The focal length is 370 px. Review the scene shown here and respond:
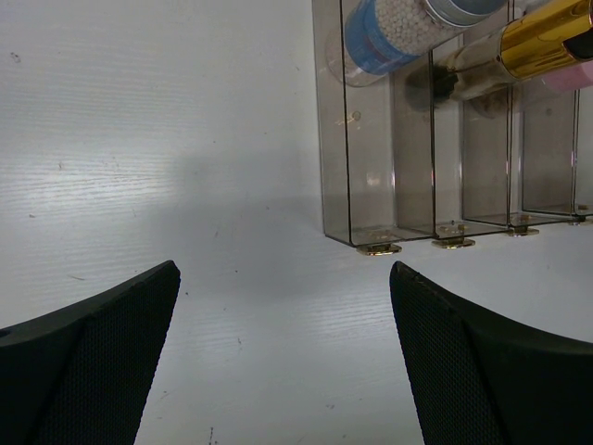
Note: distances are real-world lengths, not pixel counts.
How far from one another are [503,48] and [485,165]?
0.543 feet

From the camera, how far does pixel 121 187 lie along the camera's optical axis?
0.290 m

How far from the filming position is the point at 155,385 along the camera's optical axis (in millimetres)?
316

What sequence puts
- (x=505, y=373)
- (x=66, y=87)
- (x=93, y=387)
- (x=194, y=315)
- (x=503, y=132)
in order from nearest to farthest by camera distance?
(x=505, y=373), (x=93, y=387), (x=66, y=87), (x=194, y=315), (x=503, y=132)

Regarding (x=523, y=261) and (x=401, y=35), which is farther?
(x=523, y=261)

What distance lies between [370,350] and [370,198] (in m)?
0.156

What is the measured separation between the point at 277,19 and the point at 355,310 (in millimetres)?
277

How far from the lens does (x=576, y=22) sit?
200mm

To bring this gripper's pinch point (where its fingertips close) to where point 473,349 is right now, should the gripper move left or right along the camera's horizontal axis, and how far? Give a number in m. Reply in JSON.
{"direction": "right", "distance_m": 0.043}

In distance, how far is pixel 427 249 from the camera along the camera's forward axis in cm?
38.1

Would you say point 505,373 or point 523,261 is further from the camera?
point 523,261

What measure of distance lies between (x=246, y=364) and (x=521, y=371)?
12.15 inches

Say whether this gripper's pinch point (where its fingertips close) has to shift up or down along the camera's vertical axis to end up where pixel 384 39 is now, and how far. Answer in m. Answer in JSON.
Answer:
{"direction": "up", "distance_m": 0.143}

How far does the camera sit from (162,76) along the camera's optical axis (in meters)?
0.290

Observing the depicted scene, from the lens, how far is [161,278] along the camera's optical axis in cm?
13.0

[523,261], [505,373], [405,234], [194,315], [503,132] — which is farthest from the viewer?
[523,261]

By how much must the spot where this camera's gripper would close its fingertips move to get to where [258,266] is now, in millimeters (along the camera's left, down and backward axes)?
(28, 20, -181)

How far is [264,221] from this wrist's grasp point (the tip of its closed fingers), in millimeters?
180

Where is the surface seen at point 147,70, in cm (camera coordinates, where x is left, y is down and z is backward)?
(11.8, -12.3, -28.6)

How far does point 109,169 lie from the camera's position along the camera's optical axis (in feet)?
0.939

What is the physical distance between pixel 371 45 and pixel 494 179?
0.226 m

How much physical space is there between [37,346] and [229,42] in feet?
0.954

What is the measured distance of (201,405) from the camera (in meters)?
0.330

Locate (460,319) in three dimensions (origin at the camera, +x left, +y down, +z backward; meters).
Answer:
(-0.039, 0.022, -0.086)

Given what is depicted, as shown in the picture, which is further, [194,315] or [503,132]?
[503,132]

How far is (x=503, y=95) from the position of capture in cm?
38.1

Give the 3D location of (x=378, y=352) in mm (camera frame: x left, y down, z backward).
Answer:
(-85, 132, -377)
